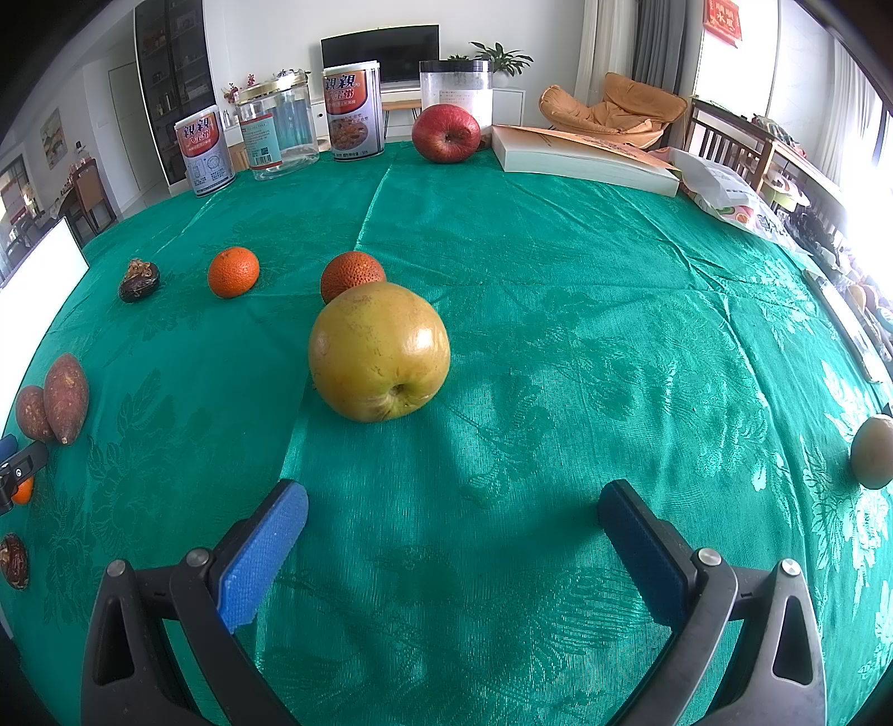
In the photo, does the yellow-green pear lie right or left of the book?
left

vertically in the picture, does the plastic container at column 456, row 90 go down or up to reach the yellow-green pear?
down

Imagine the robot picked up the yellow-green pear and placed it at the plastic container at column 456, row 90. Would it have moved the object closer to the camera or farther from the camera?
farther

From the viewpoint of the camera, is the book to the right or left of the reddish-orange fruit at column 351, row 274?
right

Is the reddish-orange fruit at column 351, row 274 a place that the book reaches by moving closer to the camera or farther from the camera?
closer

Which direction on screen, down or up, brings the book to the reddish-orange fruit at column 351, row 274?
down

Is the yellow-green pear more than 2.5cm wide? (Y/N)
Y

